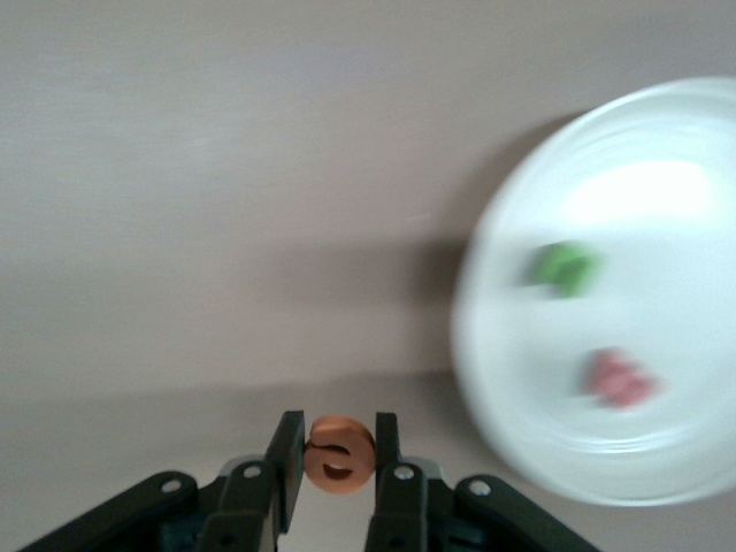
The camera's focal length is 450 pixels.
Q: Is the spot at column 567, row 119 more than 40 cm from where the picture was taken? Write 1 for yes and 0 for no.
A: 0
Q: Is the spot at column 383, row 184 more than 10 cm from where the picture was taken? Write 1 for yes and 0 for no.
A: 1
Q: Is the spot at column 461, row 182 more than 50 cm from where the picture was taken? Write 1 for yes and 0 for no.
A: 0
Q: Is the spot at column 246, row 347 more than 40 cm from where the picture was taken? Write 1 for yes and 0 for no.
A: 0
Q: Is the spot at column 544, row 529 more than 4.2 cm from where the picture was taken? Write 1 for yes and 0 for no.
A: 1
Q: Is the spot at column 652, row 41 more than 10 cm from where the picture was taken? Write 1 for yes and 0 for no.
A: 1
